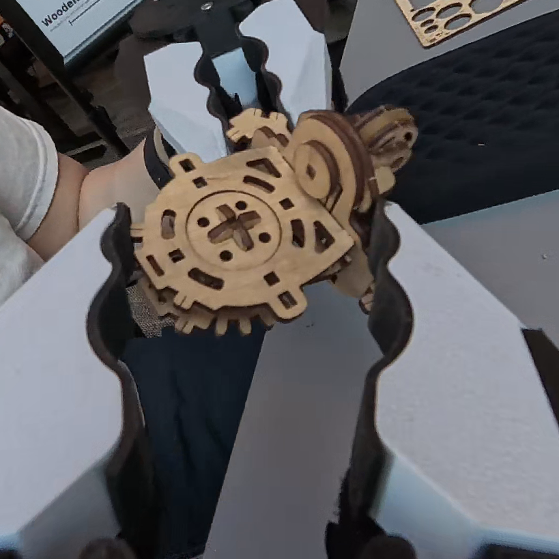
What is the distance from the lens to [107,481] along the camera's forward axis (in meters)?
0.070

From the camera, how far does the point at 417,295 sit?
0.100m

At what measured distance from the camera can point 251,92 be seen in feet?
0.824

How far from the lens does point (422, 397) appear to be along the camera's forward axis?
0.081 m

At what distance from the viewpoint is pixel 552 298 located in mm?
223

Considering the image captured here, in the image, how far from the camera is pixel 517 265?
0.240m

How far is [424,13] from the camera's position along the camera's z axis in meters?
0.414
